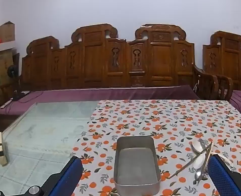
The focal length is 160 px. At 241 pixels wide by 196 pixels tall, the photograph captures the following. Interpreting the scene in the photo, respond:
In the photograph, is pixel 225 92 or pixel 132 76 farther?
pixel 132 76

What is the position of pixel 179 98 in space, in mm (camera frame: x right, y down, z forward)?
(483, 0, 1218)

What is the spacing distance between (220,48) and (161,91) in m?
0.841

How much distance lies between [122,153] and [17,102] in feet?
4.847

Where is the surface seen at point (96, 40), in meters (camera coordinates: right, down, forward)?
(-0.268, -0.619, 1.575)

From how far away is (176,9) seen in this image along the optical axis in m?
1.367

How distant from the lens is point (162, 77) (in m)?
1.515

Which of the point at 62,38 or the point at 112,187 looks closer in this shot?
the point at 112,187

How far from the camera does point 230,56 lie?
1352 millimetres

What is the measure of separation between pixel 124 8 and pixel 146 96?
97.5 centimetres

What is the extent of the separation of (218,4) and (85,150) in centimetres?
184.9

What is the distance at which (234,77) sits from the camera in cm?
137.6

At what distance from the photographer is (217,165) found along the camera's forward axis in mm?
86

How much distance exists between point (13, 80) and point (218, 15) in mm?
2493

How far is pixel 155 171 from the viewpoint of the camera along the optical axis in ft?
1.381

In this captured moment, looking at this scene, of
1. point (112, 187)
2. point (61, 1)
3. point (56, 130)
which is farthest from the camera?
point (61, 1)

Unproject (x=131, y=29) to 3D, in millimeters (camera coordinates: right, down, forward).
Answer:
(92, -724, 1519)

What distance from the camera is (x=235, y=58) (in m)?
1.341

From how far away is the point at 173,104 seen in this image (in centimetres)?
86.1

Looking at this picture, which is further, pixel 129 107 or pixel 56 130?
pixel 129 107

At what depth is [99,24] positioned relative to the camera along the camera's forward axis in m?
1.533

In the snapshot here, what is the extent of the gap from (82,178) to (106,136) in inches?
8.92

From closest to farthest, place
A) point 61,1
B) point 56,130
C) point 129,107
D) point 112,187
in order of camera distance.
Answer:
point 112,187 < point 56,130 < point 129,107 < point 61,1
